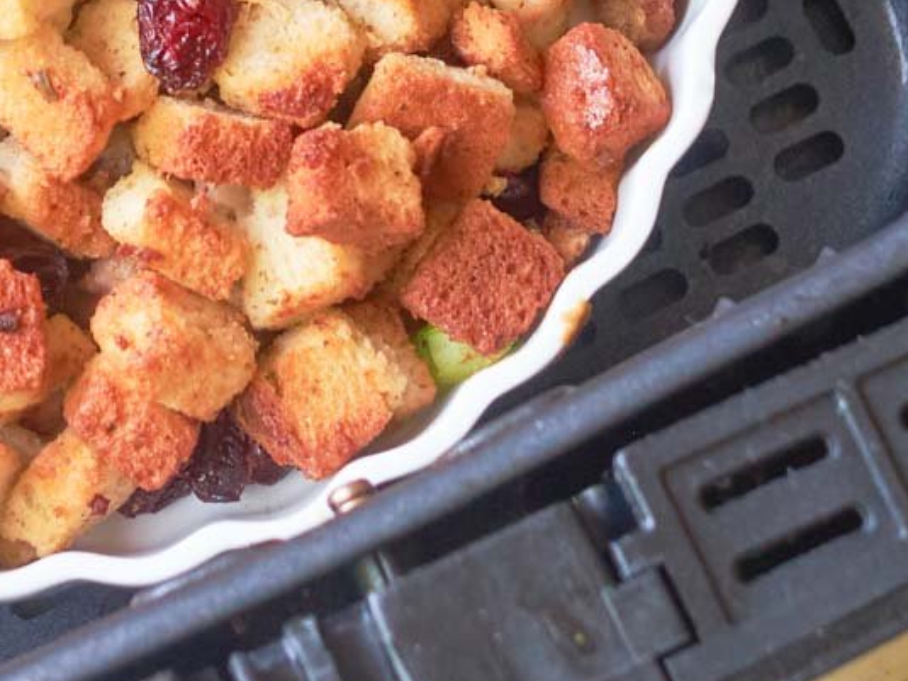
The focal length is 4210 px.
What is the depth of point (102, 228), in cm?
52.9
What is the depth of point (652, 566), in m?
0.469
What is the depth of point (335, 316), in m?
0.523
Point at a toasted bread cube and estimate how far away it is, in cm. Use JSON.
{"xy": [333, 388], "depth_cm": 51.6}
